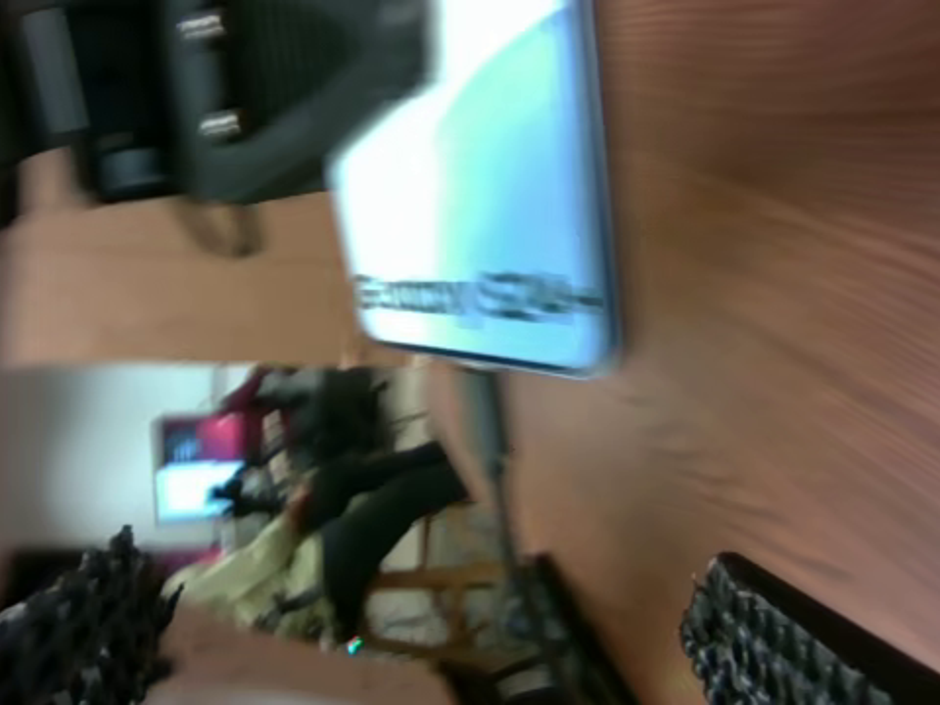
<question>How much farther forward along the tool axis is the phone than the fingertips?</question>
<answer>0.049 meters</answer>
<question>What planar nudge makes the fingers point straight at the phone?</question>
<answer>Right by 0.005 meters, up by 0.051 meters</answer>
